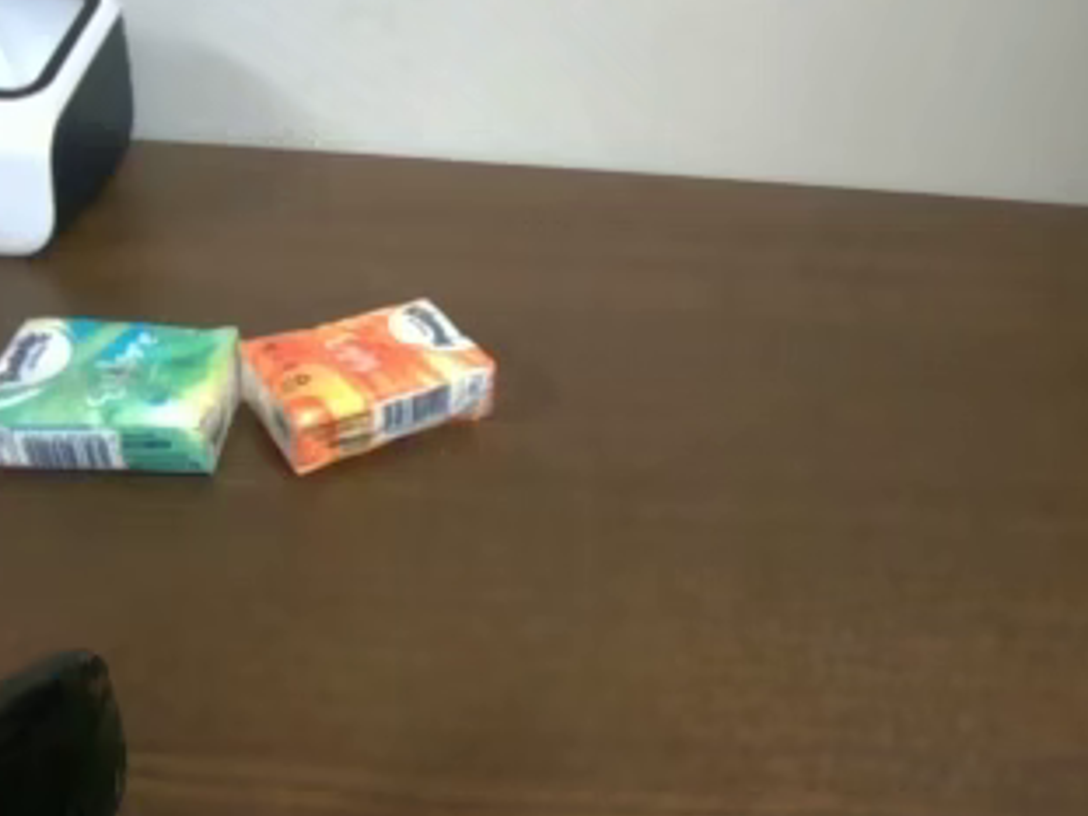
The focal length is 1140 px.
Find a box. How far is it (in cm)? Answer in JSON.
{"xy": [351, 383], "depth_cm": 38.5}
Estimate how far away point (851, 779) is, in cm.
29.5
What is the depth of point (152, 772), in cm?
27.7
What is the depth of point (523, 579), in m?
0.349
